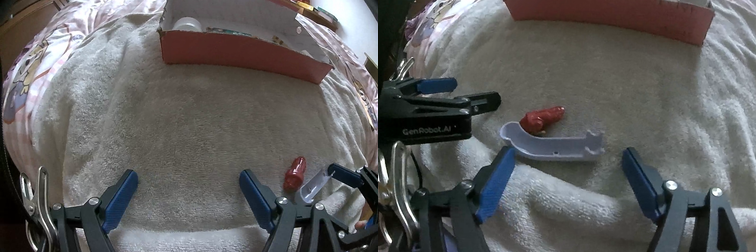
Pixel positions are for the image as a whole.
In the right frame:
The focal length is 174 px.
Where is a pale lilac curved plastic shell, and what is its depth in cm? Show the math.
Position in the image: (550, 142)
Edges: (501, 138), (605, 150)
Apparent size = sqrt((605 - 501)**2 + (150 - 138)**2) = 105 px
True size ~ 7.6 cm
Distance from the camera = focal length * true size / apparent size = 174 * 7.6 / 105 = 12.6 cm
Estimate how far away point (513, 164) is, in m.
0.109
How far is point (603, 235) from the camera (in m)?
0.082
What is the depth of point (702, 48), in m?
0.151
